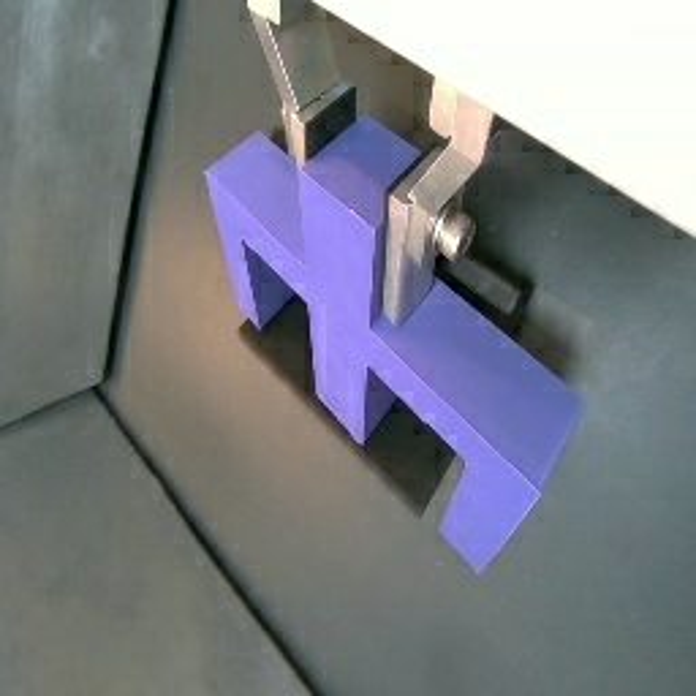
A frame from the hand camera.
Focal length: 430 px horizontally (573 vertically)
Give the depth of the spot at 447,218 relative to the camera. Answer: 11.3 centimeters
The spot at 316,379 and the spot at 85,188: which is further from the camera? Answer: the spot at 85,188
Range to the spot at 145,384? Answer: 34.4 centimeters
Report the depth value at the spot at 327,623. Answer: 27.1 centimeters
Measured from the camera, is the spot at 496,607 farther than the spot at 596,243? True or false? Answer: true
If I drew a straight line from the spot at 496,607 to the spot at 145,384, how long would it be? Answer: 28.2 centimeters
